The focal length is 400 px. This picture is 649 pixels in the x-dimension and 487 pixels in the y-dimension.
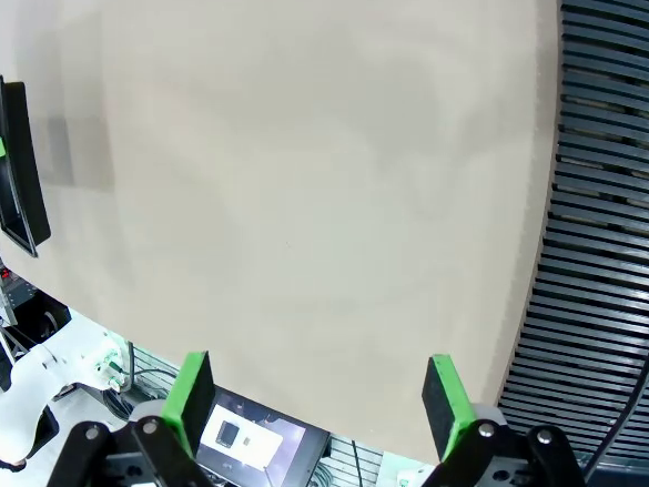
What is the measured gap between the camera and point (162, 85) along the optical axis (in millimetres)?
298

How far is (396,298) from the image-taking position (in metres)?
0.28

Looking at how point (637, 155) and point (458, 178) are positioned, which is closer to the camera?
point (637, 155)

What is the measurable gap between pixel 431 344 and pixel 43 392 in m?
0.78

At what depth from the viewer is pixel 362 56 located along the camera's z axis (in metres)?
0.23

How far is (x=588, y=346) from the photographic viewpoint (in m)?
0.21

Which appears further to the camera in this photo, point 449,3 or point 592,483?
point 592,483

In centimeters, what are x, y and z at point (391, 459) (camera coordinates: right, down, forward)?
(10.3, 32.7, 53.7)

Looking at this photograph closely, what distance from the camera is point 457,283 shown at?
257 mm

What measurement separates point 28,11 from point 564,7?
565mm

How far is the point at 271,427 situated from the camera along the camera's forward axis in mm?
603

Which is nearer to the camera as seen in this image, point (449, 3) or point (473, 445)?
point (473, 445)

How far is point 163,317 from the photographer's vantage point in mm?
425

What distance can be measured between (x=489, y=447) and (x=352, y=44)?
224mm

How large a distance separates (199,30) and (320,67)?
0.11 m

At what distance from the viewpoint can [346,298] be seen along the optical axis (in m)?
0.30

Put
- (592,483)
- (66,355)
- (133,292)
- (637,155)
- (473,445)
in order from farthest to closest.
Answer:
(66,355)
(133,292)
(592,483)
(637,155)
(473,445)

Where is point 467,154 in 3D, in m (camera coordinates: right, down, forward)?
(0.085, -0.053, 0.223)

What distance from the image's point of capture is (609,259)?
18.5 centimetres

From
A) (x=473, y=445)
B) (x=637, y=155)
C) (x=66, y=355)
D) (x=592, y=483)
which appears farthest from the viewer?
(x=66, y=355)

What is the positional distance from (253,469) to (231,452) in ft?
0.17

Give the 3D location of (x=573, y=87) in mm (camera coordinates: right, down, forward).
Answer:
(127, -80, 164)

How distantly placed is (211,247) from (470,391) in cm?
25.1
